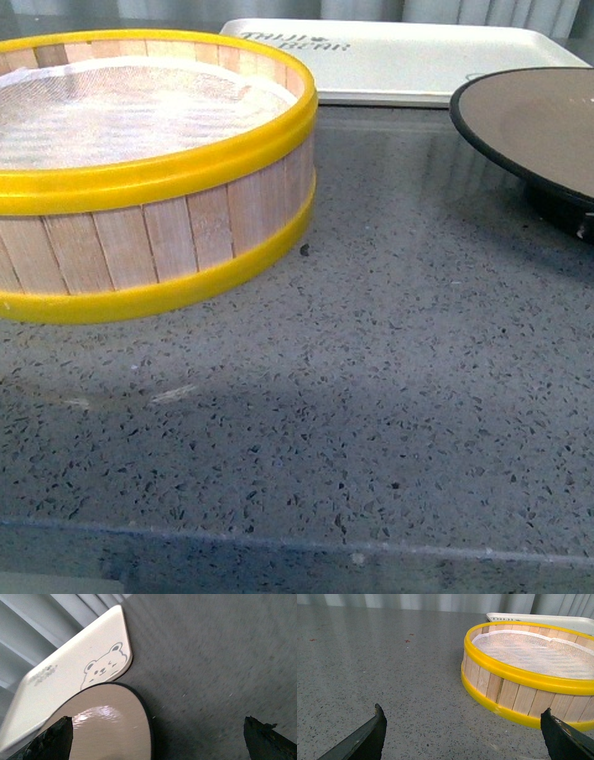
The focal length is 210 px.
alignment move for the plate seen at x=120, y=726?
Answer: The move is 26 millimeters to the left and 104 millimeters down.
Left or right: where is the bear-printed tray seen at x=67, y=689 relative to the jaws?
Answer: Left, judging by the image.
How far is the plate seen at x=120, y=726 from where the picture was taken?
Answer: 245 millimeters from the camera.
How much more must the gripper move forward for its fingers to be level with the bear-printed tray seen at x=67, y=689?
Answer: Close to 297 millimeters.
